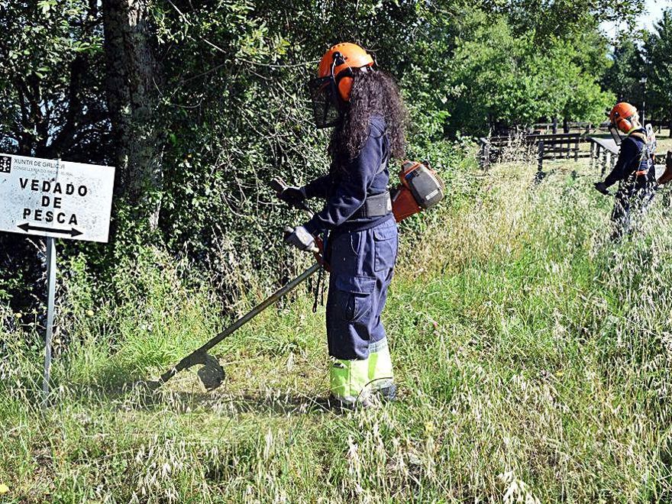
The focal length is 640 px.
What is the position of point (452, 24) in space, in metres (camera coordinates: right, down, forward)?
(1.60, -3.12, 8.84)

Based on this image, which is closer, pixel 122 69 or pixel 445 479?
pixel 445 479

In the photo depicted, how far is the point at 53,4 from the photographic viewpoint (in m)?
3.98

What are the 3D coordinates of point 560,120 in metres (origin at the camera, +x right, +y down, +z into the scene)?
(14.39, -8.46, 41.28)

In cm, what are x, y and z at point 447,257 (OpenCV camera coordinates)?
(99, 5, 571)

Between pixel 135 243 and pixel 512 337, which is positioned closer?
pixel 512 337

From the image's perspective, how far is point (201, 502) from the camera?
2.79m

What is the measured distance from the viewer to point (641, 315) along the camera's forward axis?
12.9 ft

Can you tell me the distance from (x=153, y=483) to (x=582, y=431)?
1948mm

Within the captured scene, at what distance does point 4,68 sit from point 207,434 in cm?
321

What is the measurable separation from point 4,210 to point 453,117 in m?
31.8

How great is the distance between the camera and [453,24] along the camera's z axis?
8609mm

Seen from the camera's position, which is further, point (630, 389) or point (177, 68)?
point (177, 68)

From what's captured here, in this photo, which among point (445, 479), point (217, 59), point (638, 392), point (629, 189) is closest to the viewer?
point (445, 479)

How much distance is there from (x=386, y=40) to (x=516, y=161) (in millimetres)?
2293

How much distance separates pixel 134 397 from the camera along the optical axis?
3.54 meters

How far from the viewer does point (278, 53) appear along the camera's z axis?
5000 mm

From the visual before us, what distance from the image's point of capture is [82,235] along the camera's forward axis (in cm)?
362

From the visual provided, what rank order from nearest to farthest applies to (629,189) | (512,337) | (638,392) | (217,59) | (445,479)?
(445,479) < (638,392) < (512,337) < (217,59) < (629,189)

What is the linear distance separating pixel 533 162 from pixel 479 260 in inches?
127

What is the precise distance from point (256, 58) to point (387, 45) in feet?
7.97

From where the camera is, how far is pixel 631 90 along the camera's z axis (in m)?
49.5

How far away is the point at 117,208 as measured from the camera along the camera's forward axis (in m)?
5.41
